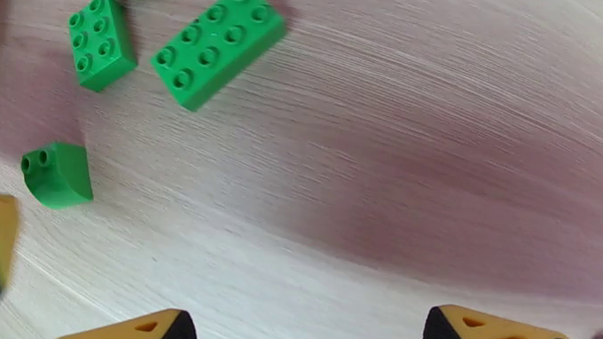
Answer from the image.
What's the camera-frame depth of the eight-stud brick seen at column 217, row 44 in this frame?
16.9 cm
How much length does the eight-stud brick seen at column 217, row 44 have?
6.1 cm
